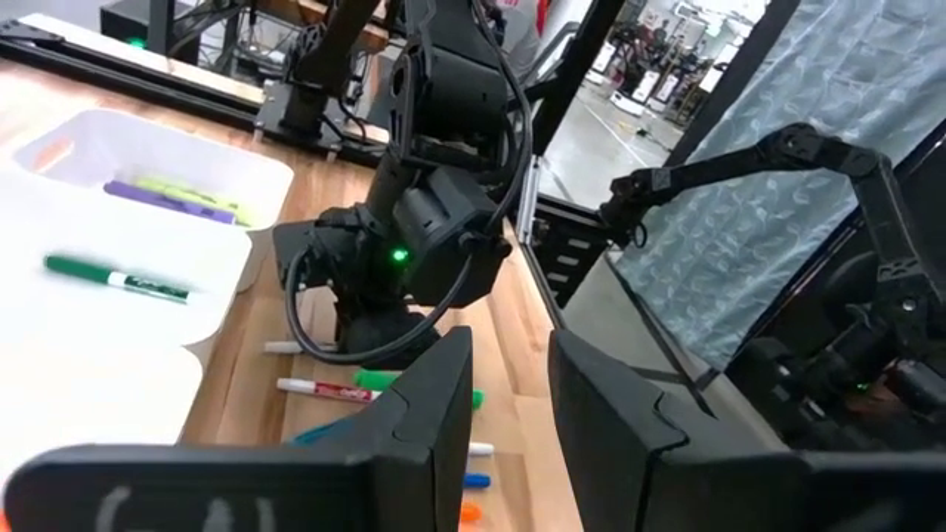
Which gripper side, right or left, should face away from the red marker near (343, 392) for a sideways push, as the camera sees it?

Right.

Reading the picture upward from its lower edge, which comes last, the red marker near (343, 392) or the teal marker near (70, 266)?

The teal marker.

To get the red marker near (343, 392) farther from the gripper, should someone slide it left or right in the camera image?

Left.

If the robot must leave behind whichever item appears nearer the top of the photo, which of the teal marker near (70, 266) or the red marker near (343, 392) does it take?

The red marker.

